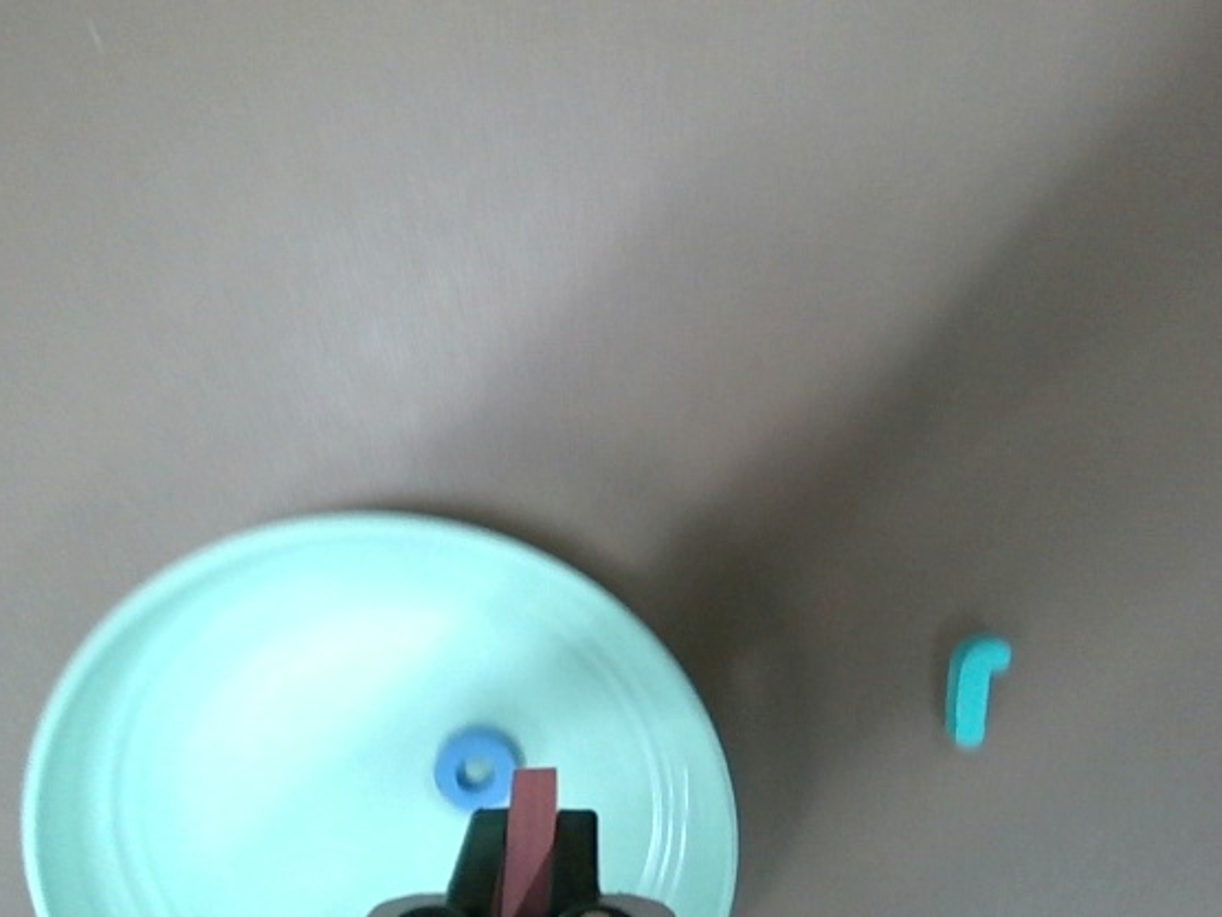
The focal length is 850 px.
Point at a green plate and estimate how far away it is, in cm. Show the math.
Position in the image: (234, 775)
Edges: (27, 781), (702, 708)
Size in pixels = sqrt((702 - 27)^2 + (781 - 708)^2) = 679 px
Physical size: about 18.3 cm
Distance = focal length * physical size / size in pixels = 850 * 18.3 / 679 = 22.9 cm
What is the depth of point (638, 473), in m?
0.243
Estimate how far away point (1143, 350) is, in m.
0.241
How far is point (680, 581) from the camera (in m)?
0.249
